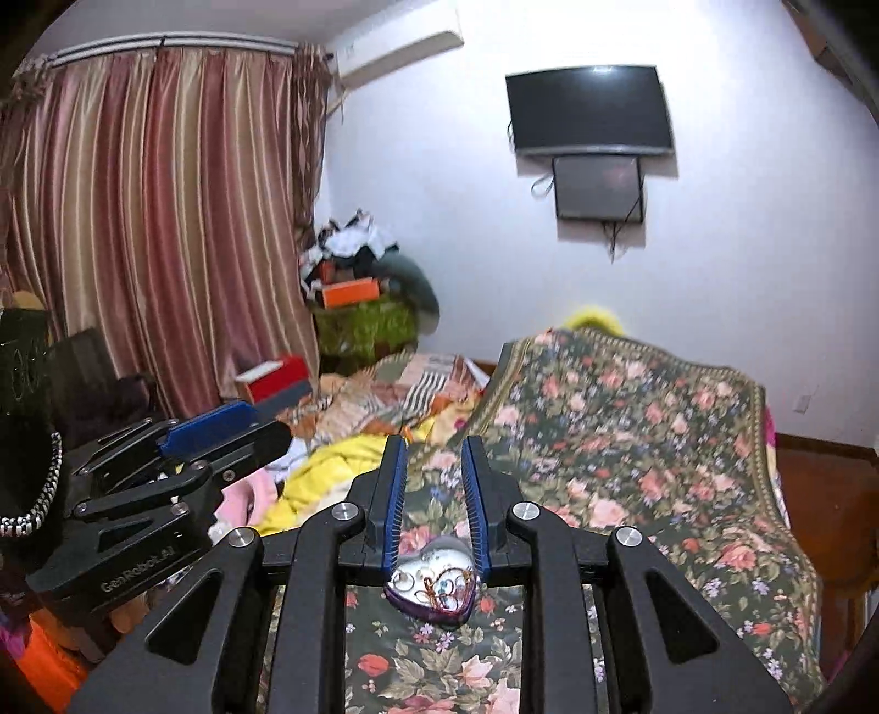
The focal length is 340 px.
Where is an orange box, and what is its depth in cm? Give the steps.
Location: (355, 291)
Edges: (321, 298), (378, 287)
Span in pixels = sqrt((378 - 321)^2 + (298 - 287)^2) = 58 px
Real span: about 29.5 cm
Distance = focal length * real span / span in pixels = 340 * 29.5 / 58 = 172.9 cm
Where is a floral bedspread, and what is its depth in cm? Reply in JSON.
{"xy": [611, 432], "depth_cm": 60.2}
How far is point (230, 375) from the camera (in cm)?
162.1
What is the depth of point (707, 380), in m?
0.647
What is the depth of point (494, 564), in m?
0.066
